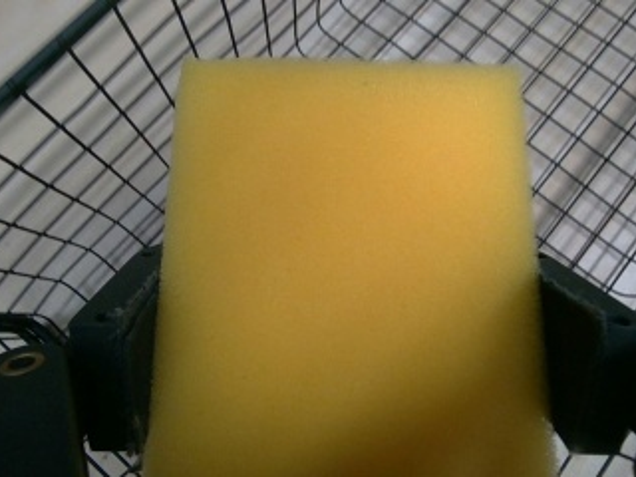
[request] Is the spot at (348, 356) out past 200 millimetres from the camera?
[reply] no
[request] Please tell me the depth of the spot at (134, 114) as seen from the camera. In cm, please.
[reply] I'd say 15.8 centimetres.
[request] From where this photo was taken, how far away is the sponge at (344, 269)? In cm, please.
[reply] 7.4 centimetres, roughly.
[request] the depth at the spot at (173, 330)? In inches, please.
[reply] The depth is 2.8 inches.
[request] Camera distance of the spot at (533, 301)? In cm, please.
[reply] 7.7 centimetres, roughly.
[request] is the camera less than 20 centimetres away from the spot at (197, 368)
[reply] yes
